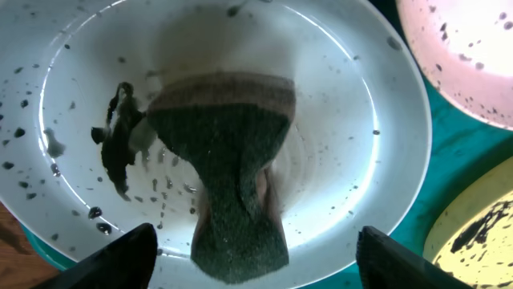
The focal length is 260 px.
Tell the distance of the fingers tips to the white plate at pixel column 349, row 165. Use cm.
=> ~6.5 centimetres
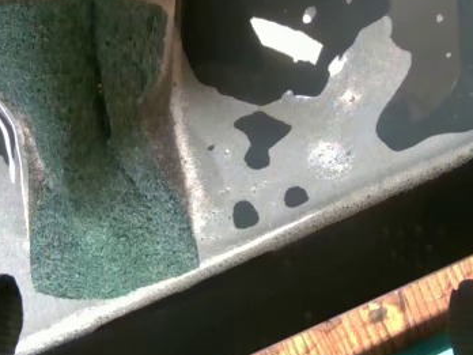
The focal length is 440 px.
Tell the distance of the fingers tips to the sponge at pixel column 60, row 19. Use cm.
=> ~7.0 centimetres
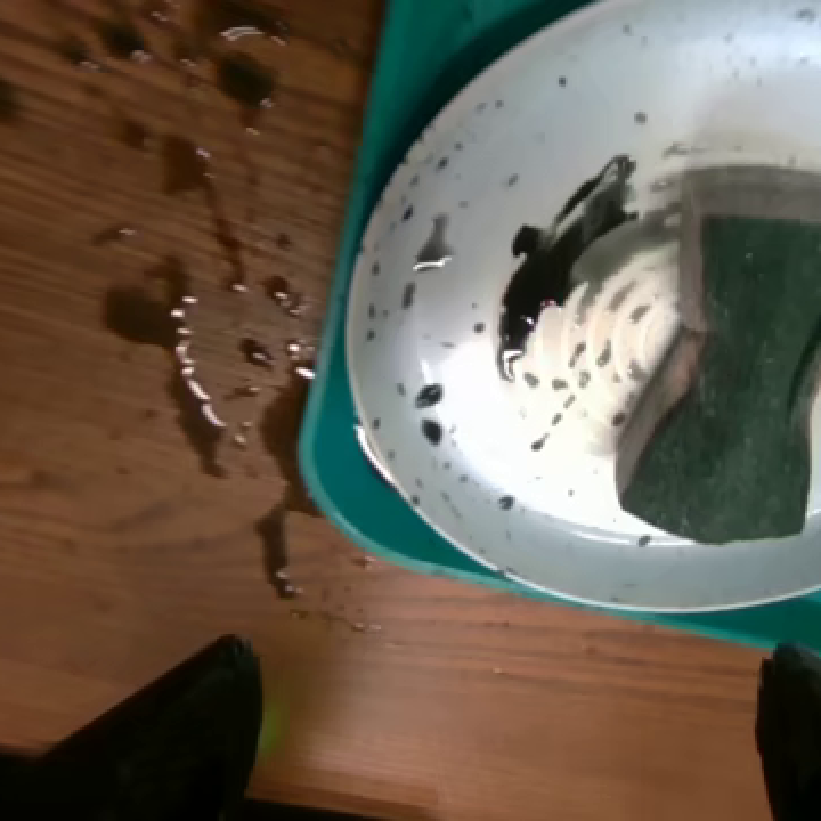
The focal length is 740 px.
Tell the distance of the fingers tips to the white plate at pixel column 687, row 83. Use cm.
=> ~13.3 centimetres
